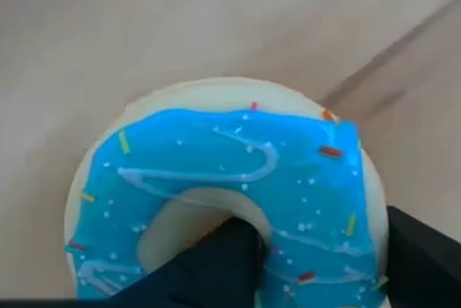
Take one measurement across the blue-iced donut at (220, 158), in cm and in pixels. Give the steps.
Physical size ≈ 6.9 cm
Edge pixels: (92, 149), (380, 286)
Apparent size = √((380 - 92)² + (286 - 149)²) = 319 px
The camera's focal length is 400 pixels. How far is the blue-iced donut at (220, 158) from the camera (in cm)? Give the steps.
Depth = focal length · physical size / apparent size = 400 · 6.9 / 319 = 8.7 cm
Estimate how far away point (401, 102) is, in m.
0.12
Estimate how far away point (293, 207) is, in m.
0.08
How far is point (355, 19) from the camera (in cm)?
11.7
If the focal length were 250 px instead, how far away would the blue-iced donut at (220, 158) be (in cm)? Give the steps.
Depth = focal length · physical size / apparent size = 250 · 6.9 / 319 = 5.4 cm
